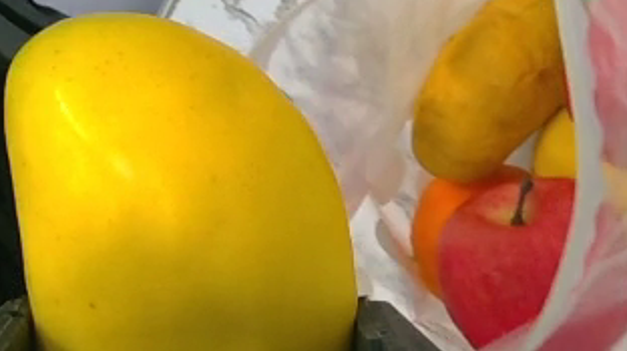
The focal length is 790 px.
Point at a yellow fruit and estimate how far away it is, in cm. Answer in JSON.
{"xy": [185, 221], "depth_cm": 11.3}
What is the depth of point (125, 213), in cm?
11.3
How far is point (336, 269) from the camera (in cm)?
12.7
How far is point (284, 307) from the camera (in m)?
0.120
